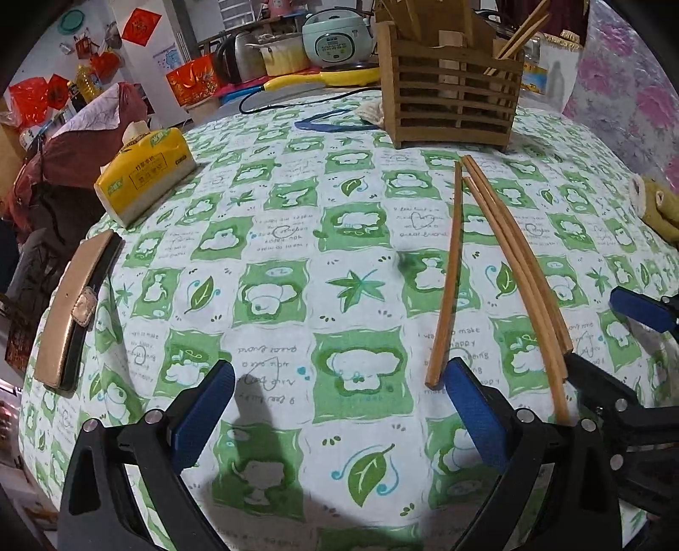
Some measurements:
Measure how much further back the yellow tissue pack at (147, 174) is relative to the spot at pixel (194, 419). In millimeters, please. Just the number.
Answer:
136
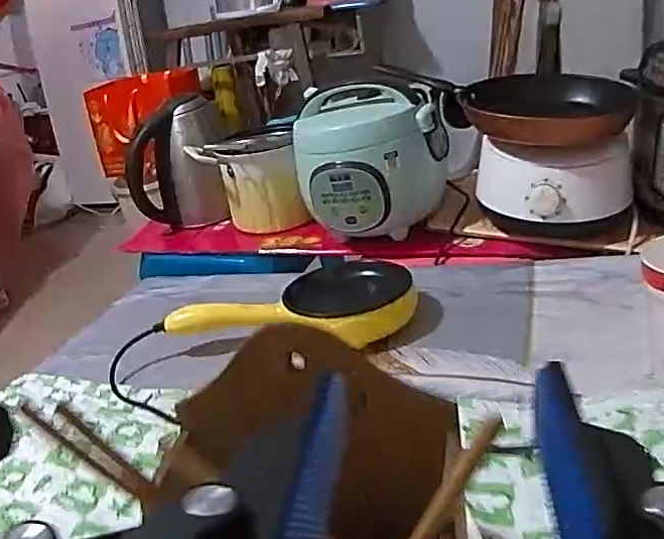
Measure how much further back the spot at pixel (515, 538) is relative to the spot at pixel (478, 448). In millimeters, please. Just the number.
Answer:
168
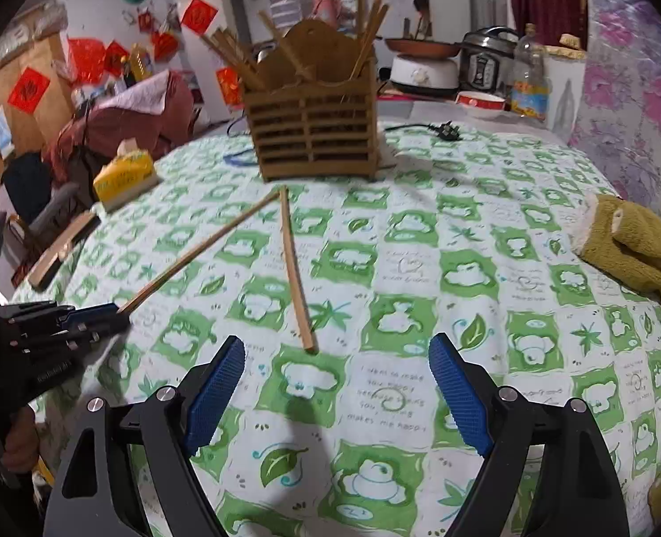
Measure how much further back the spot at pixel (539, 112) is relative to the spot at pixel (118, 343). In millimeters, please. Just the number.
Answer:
285
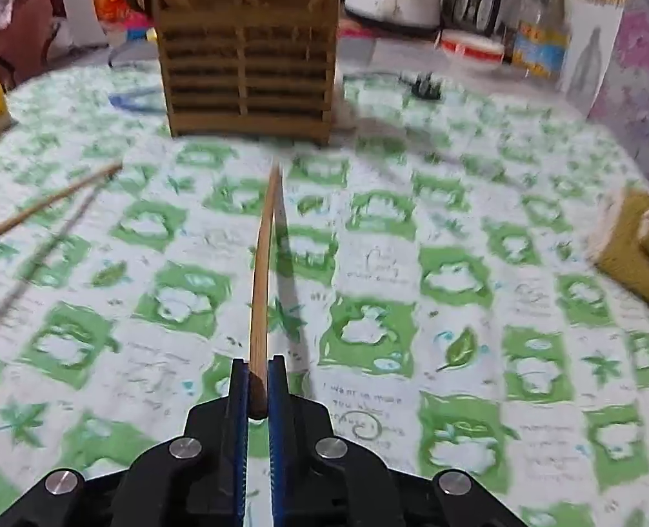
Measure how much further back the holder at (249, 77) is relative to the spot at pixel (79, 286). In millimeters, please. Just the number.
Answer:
102
